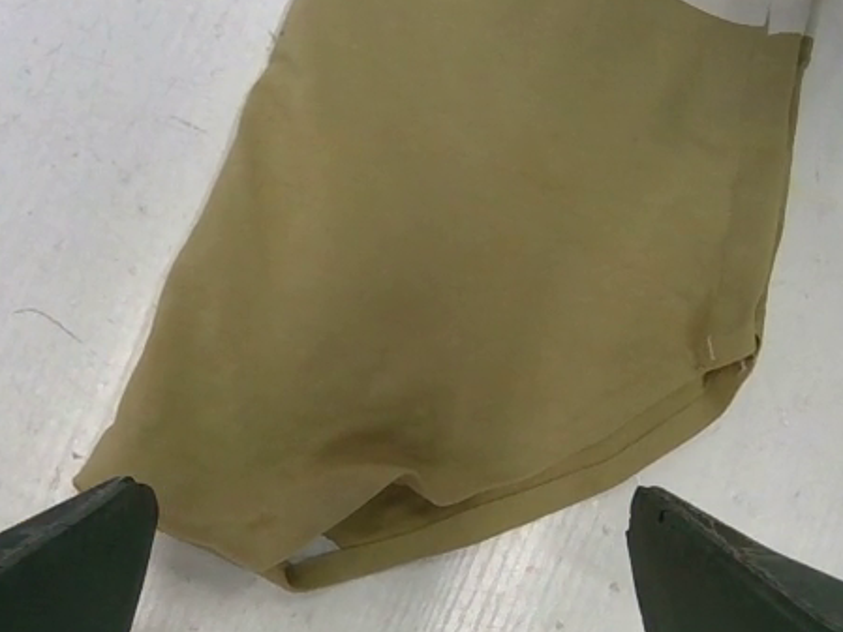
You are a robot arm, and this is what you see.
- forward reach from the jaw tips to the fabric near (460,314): 0.092 metres.
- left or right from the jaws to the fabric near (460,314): Right.
